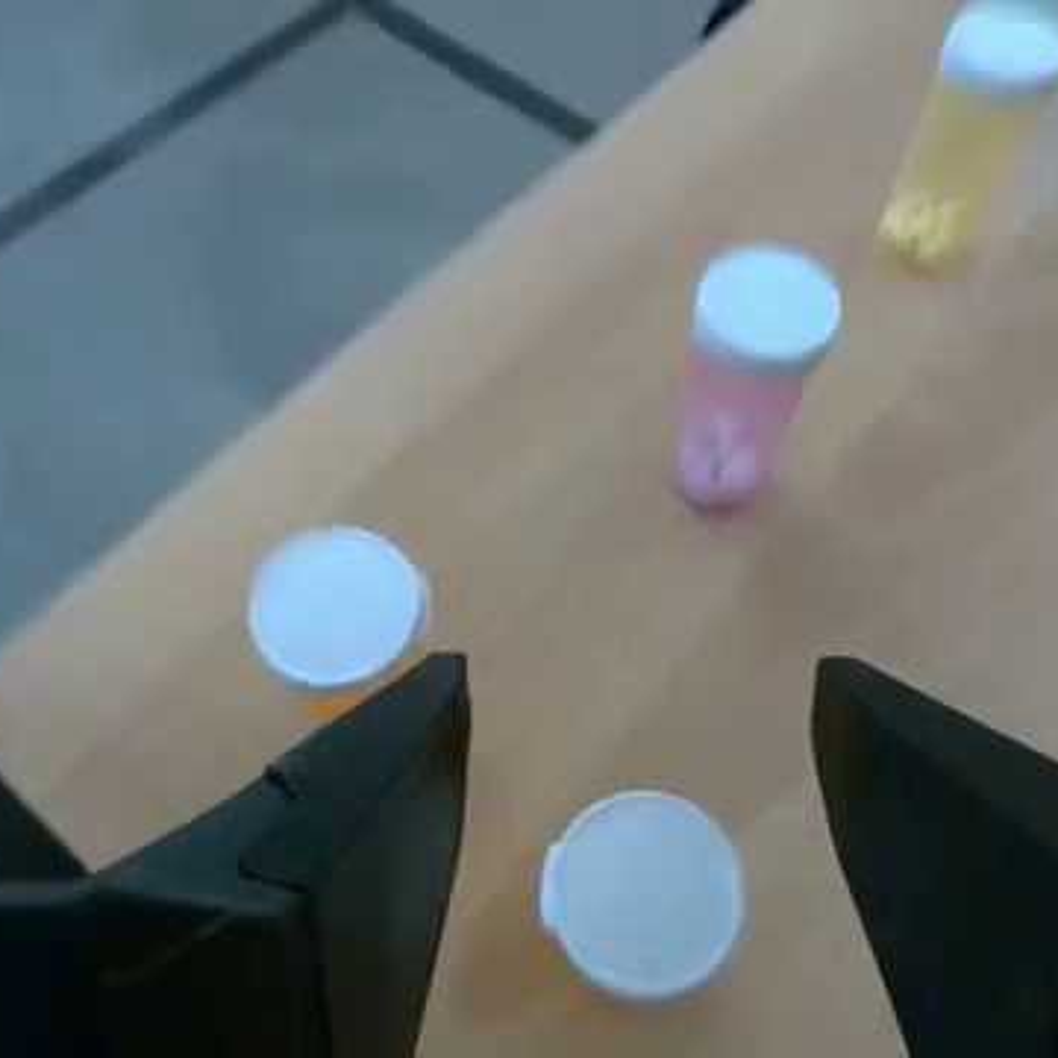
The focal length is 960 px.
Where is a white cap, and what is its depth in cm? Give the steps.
Pixel: (642, 871)
Edge pixels: (642, 792), (642, 1000)
Apparent span = 1000 − 792 = 208 px
Physical span ≈ 2.6 cm
Depth = focal length × physical span / apparent span = 960 × 2.6 / 208 = 12.0 cm
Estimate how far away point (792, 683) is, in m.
0.205
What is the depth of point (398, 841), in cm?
7.3
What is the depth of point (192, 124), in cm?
170.2
